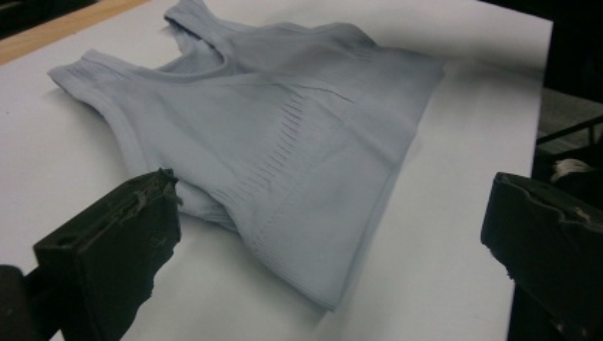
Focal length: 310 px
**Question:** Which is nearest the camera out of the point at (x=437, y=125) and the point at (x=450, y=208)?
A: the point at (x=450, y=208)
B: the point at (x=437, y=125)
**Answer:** A: the point at (x=450, y=208)

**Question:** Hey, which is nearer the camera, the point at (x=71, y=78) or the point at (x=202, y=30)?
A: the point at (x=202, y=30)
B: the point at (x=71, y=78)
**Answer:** B: the point at (x=71, y=78)

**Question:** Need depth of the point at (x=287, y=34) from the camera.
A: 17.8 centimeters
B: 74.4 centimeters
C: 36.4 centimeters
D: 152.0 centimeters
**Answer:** C: 36.4 centimeters

